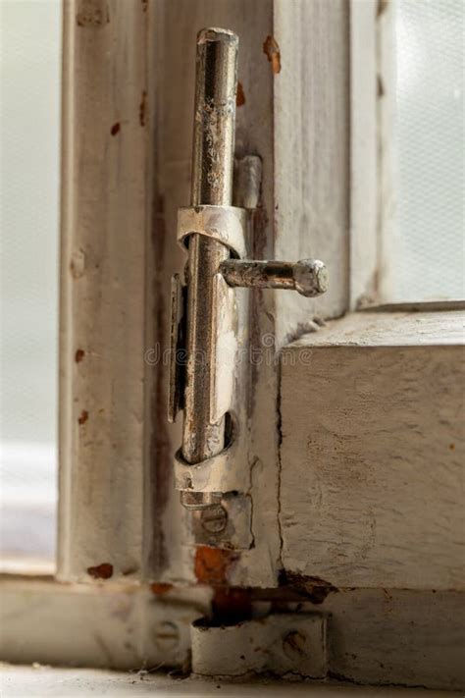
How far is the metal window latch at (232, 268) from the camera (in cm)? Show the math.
Endpoints: (232, 31), (191, 511)
Real size ≈ 10.6 cm
Size in pixels = √((232 - 191)² + (511 - 31)²) = 482 px
Focal length ≈ 2160 px
Distance from the camera = focal length · real size / size in pixels = 2160 · 10.6 / 482 = 47.5 cm
